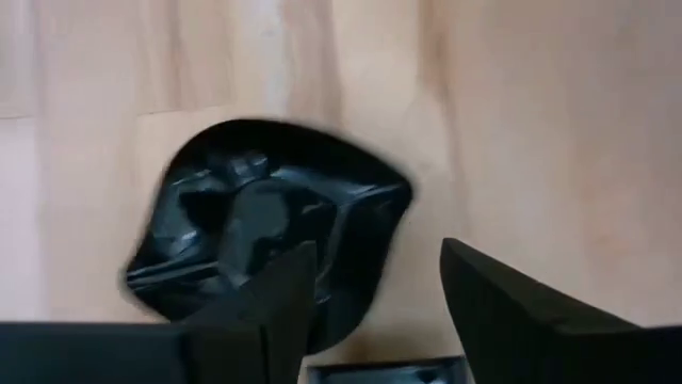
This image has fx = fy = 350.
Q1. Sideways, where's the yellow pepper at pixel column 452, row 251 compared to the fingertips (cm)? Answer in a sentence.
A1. This photo doesn't show any yellow pepper.

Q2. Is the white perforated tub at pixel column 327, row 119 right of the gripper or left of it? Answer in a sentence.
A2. I can't tell, because I don't see any white perforated tub.

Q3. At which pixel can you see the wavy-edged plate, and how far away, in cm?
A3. column 266, row 235, 13.0 cm

